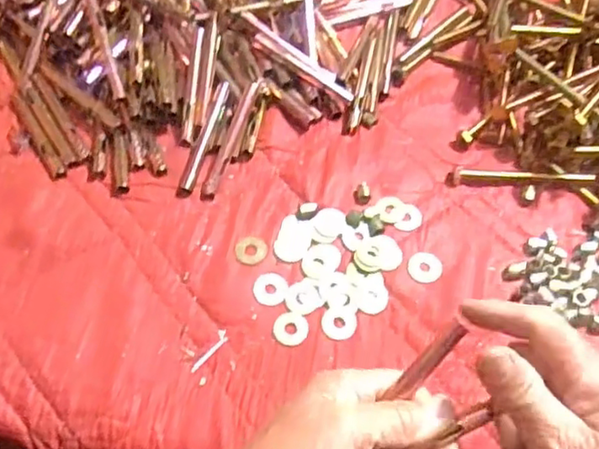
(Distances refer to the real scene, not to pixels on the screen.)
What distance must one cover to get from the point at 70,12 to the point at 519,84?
0.358 metres

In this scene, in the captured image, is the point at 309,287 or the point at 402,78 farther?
the point at 402,78

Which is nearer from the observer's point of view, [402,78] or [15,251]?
[15,251]

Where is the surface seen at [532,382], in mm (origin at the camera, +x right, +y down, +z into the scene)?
(104, 71, 281)

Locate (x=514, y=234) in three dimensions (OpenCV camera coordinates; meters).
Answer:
(0.153, 0.007, 0.445)

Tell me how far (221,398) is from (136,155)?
188 millimetres

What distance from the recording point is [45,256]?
1.359 feet

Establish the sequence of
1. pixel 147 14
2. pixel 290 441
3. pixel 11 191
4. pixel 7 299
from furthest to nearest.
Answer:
pixel 147 14 → pixel 11 191 → pixel 7 299 → pixel 290 441

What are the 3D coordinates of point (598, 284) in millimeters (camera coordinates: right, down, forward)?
(202, 41, 421)

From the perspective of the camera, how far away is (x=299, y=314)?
407 millimetres

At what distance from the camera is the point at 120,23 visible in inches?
19.66

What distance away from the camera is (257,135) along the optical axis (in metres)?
0.478

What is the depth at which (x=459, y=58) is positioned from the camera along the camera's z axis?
52.6cm

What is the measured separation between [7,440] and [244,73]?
0.976 ft

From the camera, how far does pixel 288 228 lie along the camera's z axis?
0.439m

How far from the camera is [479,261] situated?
1.414 feet

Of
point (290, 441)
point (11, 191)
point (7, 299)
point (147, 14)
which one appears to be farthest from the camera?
point (147, 14)

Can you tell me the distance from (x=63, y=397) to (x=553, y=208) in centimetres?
35.3

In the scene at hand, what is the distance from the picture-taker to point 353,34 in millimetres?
533

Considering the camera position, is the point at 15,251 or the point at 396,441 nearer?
the point at 396,441

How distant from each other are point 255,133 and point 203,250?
0.347 feet

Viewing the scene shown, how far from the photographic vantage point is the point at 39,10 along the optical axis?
496mm

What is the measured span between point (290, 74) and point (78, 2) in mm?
175
